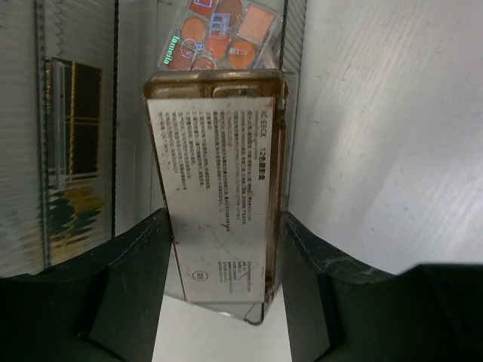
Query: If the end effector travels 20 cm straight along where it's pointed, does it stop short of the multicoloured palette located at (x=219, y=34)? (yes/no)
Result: No.
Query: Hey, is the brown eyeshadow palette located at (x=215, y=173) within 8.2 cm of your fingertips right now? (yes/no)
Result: Yes.
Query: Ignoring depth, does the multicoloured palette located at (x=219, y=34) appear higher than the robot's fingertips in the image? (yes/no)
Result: Yes.
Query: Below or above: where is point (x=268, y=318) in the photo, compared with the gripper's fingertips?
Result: Below.
